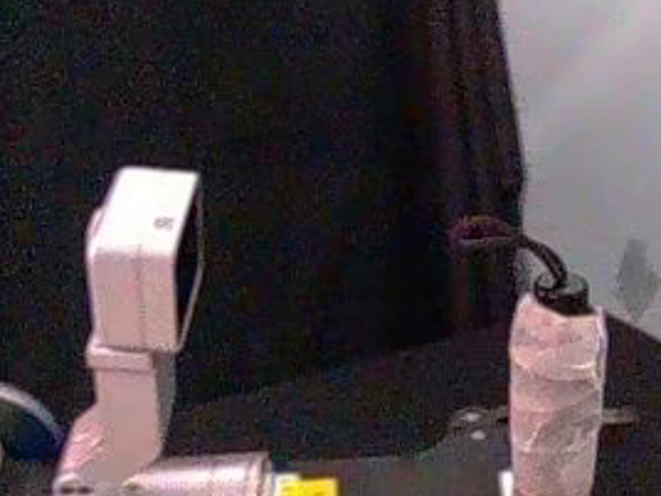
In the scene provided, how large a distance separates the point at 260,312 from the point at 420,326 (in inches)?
6.96

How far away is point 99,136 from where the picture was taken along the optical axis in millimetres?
879

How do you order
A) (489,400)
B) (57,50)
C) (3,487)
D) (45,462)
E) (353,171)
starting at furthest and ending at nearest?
(353,171) → (57,50) → (489,400) → (45,462) → (3,487)

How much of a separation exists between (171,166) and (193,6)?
144 mm

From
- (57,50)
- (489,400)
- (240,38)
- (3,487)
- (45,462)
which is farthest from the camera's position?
(240,38)

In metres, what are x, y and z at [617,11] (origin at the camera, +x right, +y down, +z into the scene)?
(0.230, -0.191, 0.752)

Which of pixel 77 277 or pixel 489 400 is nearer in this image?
pixel 489 400

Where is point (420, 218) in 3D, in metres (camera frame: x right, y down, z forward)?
(0.095, -0.031, 1.010)

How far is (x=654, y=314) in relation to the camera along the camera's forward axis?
801 millimetres

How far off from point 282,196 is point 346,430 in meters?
0.281

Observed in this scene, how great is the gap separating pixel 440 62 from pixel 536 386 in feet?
2.808

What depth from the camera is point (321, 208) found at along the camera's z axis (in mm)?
967

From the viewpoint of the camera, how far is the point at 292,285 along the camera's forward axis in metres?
0.970

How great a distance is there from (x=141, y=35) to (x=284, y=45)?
0.129 metres

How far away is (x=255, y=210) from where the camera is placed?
37.12 inches

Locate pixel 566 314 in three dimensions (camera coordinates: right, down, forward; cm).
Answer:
(3.1, 0.9, 12.4)

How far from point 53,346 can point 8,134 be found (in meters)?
0.187

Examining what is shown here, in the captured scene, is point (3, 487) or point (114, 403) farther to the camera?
point (3, 487)

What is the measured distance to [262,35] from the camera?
0.914 metres

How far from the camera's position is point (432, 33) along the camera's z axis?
3.112 ft

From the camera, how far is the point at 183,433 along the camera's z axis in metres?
0.798

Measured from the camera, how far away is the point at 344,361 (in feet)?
3.304
